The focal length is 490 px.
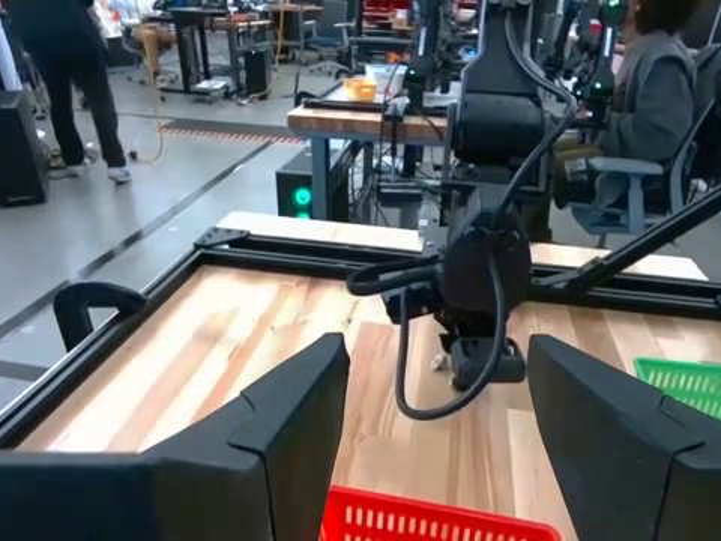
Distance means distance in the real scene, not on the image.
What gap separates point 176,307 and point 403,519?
0.406 meters

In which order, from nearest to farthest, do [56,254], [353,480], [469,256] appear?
[469,256] → [353,480] → [56,254]

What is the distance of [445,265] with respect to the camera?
1.040 ft

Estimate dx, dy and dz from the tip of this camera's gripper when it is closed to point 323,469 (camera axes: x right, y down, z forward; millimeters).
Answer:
(-25, 15, -23)

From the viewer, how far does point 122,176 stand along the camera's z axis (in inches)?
137.59

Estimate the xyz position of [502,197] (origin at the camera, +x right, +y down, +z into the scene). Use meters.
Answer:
(0.092, -0.047, 0.310)

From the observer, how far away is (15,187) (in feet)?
10.232

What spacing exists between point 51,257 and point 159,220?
0.606m

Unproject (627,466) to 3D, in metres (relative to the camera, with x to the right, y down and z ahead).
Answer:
(0.038, 0.028, 0.066)

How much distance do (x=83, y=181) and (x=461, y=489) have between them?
150.15 inches

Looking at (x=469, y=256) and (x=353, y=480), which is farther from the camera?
(x=353, y=480)

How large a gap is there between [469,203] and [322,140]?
148.7 cm

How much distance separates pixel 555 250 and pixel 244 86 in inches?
221.70

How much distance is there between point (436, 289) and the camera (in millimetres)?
408

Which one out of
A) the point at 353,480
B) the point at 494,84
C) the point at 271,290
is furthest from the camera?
the point at 271,290

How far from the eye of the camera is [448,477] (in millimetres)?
392

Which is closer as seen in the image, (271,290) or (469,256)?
(469,256)

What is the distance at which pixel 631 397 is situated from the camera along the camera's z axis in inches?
2.80

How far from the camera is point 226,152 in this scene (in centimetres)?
418.6

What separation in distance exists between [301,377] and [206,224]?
9.806ft

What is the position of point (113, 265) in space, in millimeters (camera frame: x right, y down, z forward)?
(-1214, -26, 2497)

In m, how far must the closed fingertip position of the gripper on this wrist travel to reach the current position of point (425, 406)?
0.374

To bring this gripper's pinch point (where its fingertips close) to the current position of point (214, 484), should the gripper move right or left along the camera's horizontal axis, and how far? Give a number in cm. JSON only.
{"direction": "left", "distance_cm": 3.2}

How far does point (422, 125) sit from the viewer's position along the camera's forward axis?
157.8 cm

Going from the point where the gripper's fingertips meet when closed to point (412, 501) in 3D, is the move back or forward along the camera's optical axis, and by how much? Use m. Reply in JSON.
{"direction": "forward", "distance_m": 0.204}

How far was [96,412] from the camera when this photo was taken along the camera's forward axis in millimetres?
459
